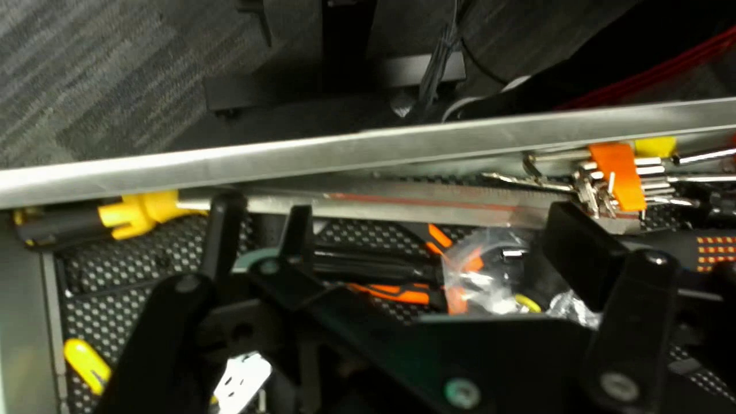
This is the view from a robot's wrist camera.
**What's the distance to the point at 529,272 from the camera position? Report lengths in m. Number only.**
0.252

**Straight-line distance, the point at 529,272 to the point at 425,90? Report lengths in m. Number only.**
0.465

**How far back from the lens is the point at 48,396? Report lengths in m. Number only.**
0.245

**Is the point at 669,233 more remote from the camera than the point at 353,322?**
yes

